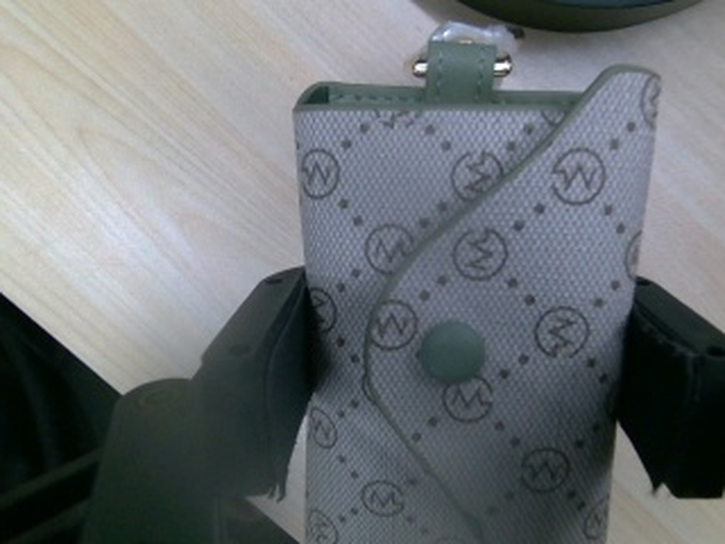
Compute the depth of the grey key pouch at pixel (470,227) in camera coordinates. 6.9 cm
Compute the depth of the spot at (186,350) in camera coordinates. 18.8 cm
Compute the depth of the spot at (519,406) in camera coordinates. 7.5 cm
